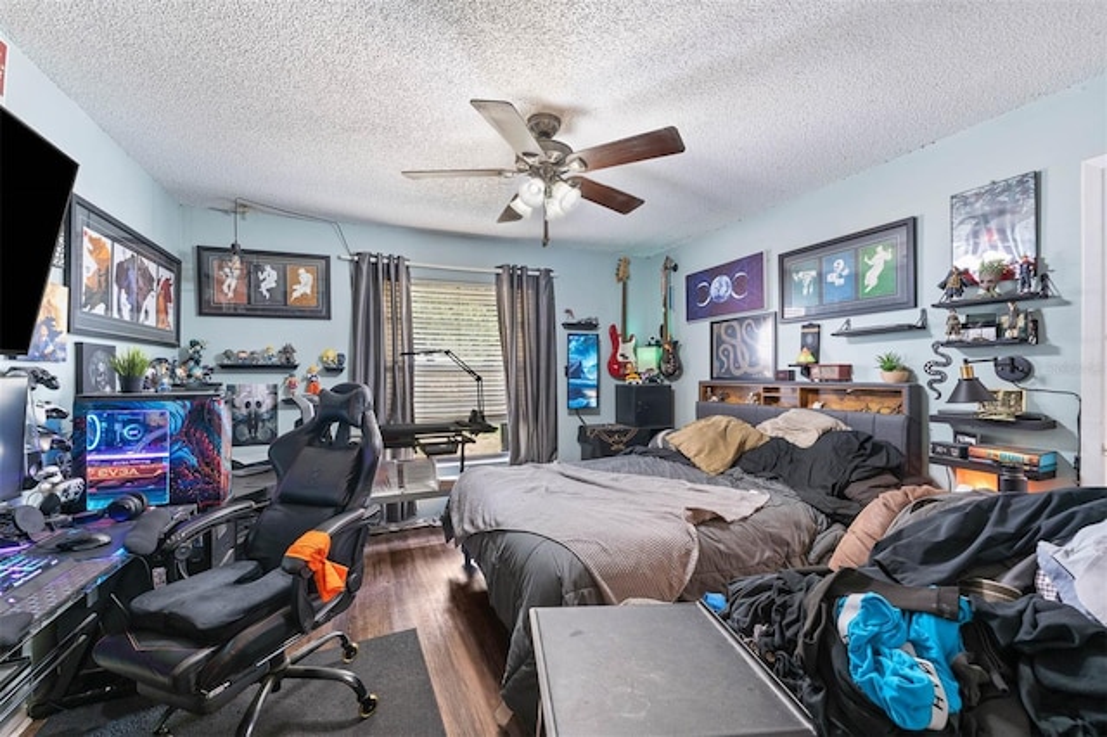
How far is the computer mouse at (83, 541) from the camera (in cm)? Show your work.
Endpoints: (54, 545), (111, 538)
Physical span ≈ 19.0 cm
Span in the image = √((111 - 54)² + (545 - 538)²) = 57 px
Focal length ≈ 470 px
Distance = focal length · physical span / span in the image = 470 · 19.0 / 57 = 156.7 cm
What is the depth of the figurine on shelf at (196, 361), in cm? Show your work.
Endpoints: (192, 338), (200, 384)
Physical span ≈ 33.9 cm
Span in the image = √((200 - 192)² + (384 - 338)²) = 47 px
Distance = focal length · physical span / span in the image = 470 · 33.9 / 47 = 339.0 cm
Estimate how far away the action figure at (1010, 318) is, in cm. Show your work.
Endpoints: (1010, 302), (1008, 339)
Physical span ≈ 17.6 cm
Span in the image = √((1010 - 1008)² + (339 - 302)²) = 37 px
Distance = focal length · physical span / span in the image = 470 · 17.6 / 37 = 223.6 cm
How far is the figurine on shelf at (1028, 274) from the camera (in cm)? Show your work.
Endpoints: (1027, 255), (1027, 293)
Physical span ≈ 17.4 cm
Span in the image = 293 - 255 = 38 px
Distance = focal length · physical span / span in the image = 470 · 17.4 / 38 = 215.2 cm
